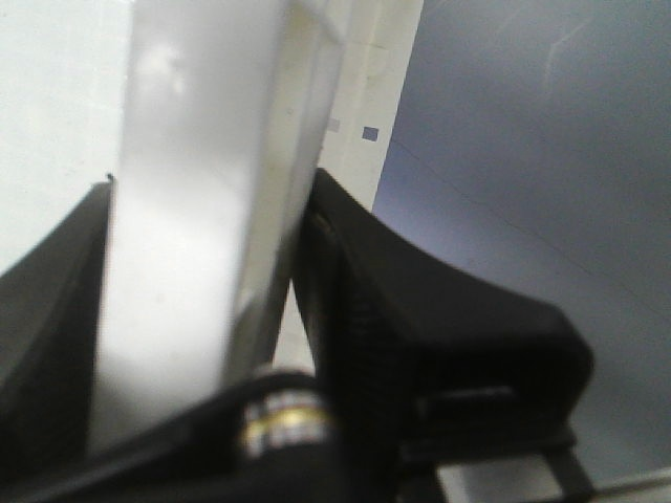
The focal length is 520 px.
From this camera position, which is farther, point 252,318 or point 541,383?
point 252,318

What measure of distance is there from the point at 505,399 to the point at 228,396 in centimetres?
3.4

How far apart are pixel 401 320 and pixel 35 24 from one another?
0.977 ft

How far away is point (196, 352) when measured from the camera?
8.1 centimetres

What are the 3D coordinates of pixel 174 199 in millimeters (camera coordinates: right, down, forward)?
(-23, -5, 77)

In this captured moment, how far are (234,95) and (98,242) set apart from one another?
41 mm

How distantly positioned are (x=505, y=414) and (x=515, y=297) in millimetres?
16

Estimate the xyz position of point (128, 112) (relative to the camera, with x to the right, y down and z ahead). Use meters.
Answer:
(-0.029, -0.017, 0.074)

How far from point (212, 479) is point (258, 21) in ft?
0.191

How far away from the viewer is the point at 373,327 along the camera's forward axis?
7.2cm

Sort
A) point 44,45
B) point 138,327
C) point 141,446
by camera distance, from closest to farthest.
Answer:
1. point 141,446
2. point 138,327
3. point 44,45

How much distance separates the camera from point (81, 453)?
0.084 meters

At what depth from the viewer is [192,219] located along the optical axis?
7.7 centimetres

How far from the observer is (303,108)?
0.090m

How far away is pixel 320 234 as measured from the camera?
0.340 ft

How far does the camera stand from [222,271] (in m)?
0.079

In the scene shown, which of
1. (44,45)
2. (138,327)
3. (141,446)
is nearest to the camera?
(141,446)

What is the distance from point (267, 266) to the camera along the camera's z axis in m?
0.095

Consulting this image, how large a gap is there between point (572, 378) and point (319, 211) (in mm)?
58

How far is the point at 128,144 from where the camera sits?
0.248ft

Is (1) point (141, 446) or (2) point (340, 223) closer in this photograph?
(1) point (141, 446)

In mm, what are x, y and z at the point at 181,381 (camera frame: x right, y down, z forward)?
(-24, 24, 83)
